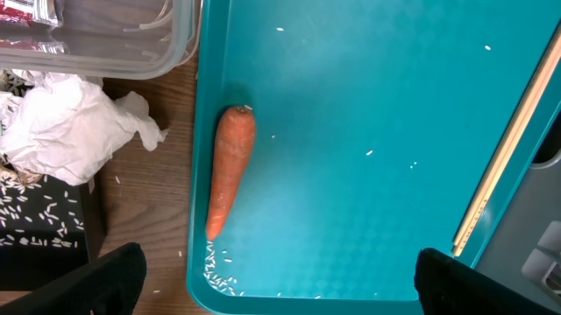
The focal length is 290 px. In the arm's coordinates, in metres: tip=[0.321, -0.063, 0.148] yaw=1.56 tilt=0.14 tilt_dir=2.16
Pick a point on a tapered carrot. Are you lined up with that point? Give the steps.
Tapered carrot: at (237, 131)
Going straight down, the gripper lands at: (258, 130)
Error right in the picture ≈ -0.016 m
Error up in the picture ≈ 0.008 m
Picture right, in the arm's axes = (cos(yaw), sin(yaw)) = (cos(1.56), sin(1.56)) = (0.011, 1.000)
Picture up, in the arm's axes = (-sin(yaw), cos(yaw)) = (-1.000, 0.011)
Move = error right * picture right + error up * picture up = -0.016 * (0.011, 1.000) + 0.008 * (-1.000, 0.011) = (-0.008, -0.016) m
Goal = tip + move = (0.321, -0.063) + (-0.008, -0.016) = (0.313, -0.079) m
Distance to move = sqrt((-0.008)^2 + (-0.016)^2) = 0.018 m
Lined up (within 0.02 m)? 0.018 < 0.02, so yes
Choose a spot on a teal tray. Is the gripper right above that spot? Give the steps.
Teal tray: at (380, 82)
Going straight down, the gripper lands at: (258, 130)
Error right in the picture ≈ 0.100 m
Error up in the picture ≈ 0.039 m
Picture right, in the arm's axes = (cos(yaw), sin(yaw)) = (cos(1.56), sin(1.56)) = (0.011, 1.000)
Picture up, in the arm's axes = (-sin(yaw), cos(yaw)) = (-1.000, 0.011)
Move = error right * picture right + error up * picture up = 0.100 * (0.011, 1.000) + 0.039 * (-1.000, 0.011) = (-0.038, 0.100) m
Goal = tip + move = (0.321, -0.063) + (-0.038, 0.100) = (0.283, 0.037) m
Distance to move = sqrt((-0.038)^2 + 0.100^2) = 0.107 m
Lined up (within 0.02 m)? 0.107 >= 0.02, so no
